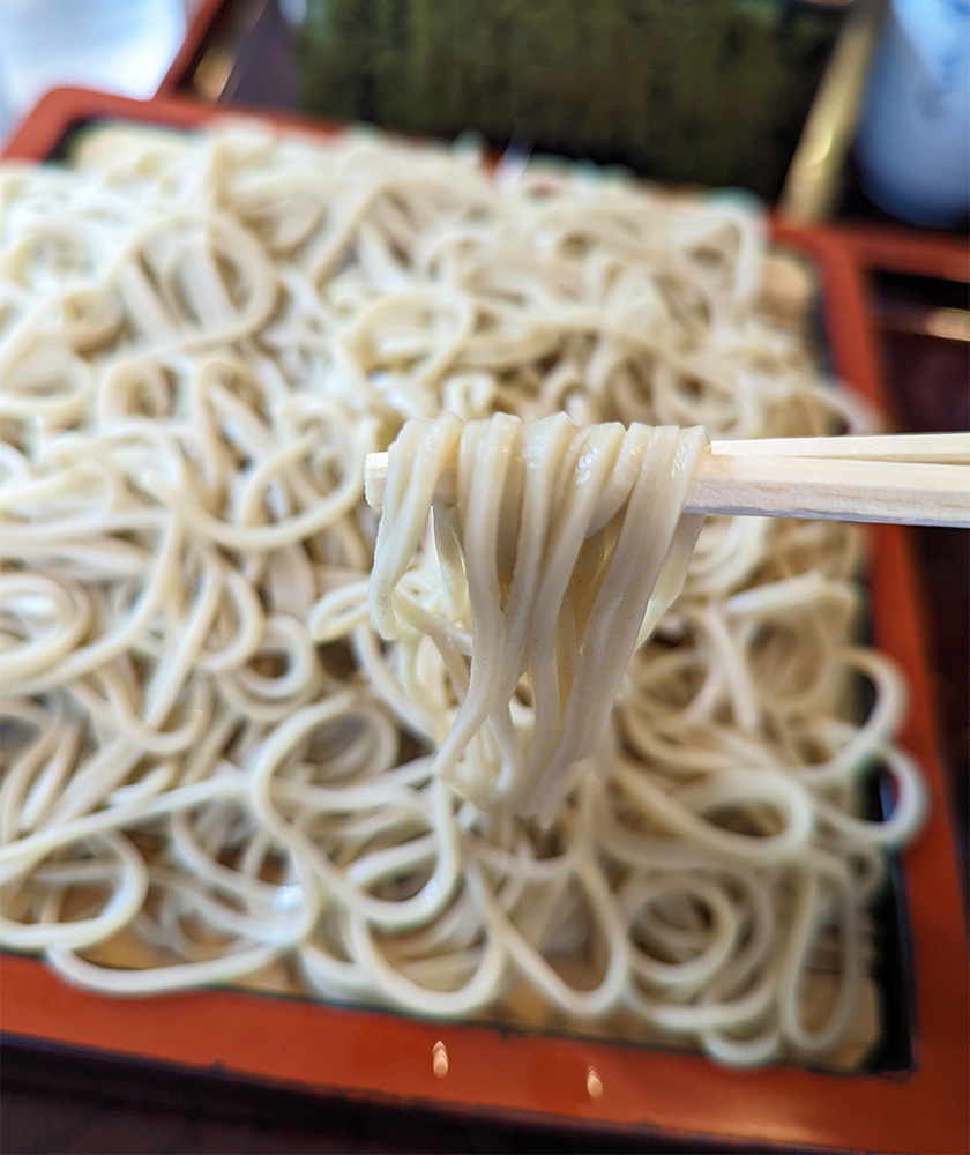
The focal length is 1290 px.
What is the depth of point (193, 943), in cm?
22.3
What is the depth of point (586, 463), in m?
0.16
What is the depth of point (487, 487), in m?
0.16
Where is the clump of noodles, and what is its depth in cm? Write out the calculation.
Position in the image: (535, 583)
Endpoints: (490, 809), (562, 414)
Size in pixels = √((562 − 490)² + (809 − 414)²) = 402 px
Physical size ≈ 5.2 cm
Depth = focal length × physical size / size in pixels = 1290 × 5.2 / 402 = 16.7 cm
